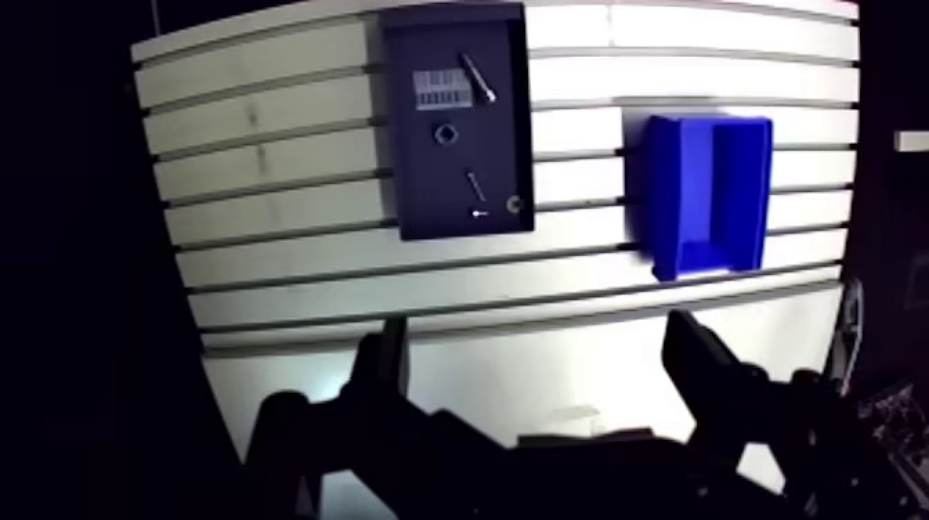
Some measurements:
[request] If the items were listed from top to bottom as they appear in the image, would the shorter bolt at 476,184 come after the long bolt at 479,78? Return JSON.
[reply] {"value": "yes"}
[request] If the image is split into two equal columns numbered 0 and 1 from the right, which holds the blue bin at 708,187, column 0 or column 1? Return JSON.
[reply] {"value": "column 0"}
